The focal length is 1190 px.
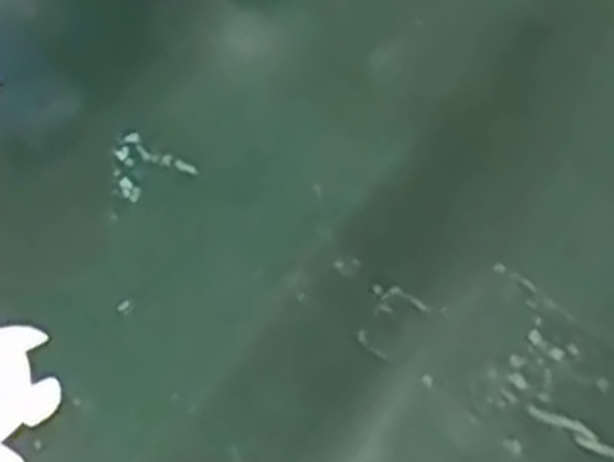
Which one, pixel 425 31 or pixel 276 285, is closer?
pixel 276 285

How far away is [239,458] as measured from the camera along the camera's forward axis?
289mm

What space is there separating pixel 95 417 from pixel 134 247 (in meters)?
0.054

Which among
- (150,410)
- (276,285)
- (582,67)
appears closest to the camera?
(150,410)

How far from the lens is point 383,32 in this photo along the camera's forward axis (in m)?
0.399

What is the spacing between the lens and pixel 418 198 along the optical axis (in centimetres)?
34.8

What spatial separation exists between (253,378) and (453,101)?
0.125 metres

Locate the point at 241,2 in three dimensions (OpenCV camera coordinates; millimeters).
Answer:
(-22, -77, 402)

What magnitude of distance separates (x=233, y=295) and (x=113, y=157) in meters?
0.059

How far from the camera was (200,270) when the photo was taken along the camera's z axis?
0.327 meters

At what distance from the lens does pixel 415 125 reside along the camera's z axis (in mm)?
371

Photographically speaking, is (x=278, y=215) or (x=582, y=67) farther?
(x=582, y=67)

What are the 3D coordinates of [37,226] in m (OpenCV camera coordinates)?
(-0.075, -0.001, 0.327)

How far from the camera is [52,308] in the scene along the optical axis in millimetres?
311

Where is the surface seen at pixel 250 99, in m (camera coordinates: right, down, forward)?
(-0.017, -0.041, 0.369)

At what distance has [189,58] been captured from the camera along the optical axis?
380mm

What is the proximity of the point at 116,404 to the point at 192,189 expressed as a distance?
0.075 metres

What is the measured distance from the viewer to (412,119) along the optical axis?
373mm

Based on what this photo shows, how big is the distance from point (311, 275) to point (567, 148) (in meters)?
0.098

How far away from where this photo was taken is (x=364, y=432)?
11.67 inches

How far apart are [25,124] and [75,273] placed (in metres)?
0.060

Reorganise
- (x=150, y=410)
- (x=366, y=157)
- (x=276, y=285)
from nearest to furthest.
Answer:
(x=150, y=410)
(x=276, y=285)
(x=366, y=157)

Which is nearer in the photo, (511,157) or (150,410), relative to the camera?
(150,410)
